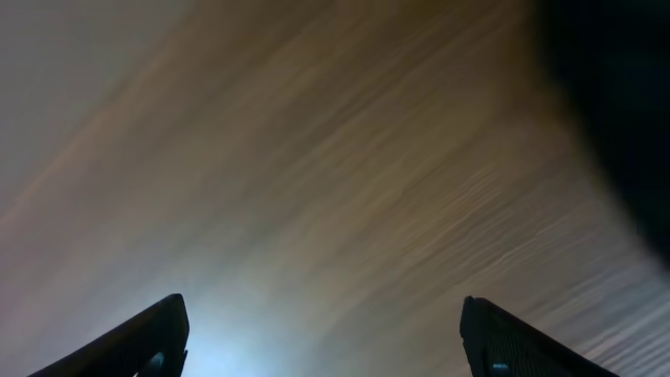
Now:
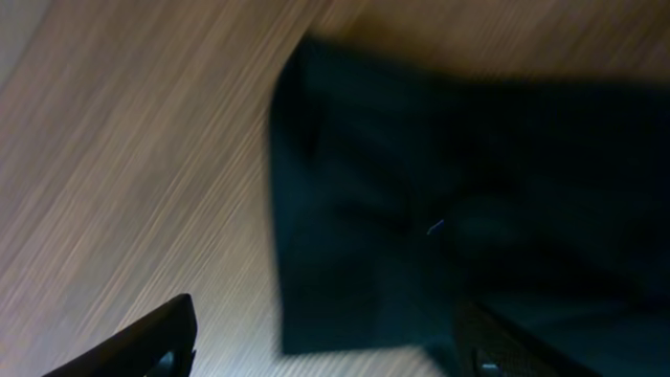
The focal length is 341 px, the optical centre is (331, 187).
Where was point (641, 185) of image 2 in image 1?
out of view
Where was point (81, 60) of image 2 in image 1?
out of view
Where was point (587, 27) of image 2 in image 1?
out of view
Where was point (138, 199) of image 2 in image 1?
[365, 52]
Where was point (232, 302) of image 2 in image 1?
[430, 138]
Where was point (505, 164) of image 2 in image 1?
out of view
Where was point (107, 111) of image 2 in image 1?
out of view
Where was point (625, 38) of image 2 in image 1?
out of view
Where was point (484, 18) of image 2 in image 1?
out of view
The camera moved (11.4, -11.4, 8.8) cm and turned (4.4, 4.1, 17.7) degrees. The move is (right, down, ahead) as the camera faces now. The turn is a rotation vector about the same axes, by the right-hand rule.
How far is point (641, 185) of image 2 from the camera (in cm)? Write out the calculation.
Same point in image 1: out of view, so can't triangulate
Depth: about 16.2 cm
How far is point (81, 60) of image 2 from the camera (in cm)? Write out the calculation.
Same point in image 1: out of view, so can't triangulate
Depth: about 29.0 cm
